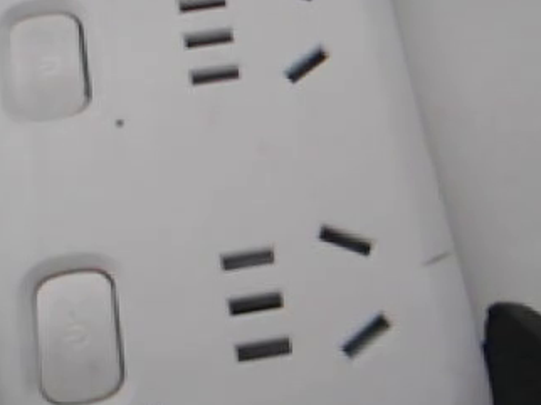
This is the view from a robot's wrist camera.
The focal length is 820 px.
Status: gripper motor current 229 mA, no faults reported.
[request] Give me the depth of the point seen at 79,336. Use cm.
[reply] 10.9 centimetres
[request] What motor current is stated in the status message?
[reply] 229 mA
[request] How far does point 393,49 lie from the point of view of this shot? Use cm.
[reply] 12.5 centimetres
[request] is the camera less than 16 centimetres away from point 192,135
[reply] Yes
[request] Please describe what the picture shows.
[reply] The picture shows a close, slightly blurred view of a white power strip with dark socket slots and two rounded rectangular switches, with a black object at the lower right edge.
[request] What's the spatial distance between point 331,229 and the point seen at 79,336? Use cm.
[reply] 3.7 centimetres
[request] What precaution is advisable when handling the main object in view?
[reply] Keep metal objects out of its slots.
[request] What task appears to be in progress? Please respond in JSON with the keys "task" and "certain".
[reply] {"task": "possibly approaching a power strip to press a switch or use a socket", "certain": false}
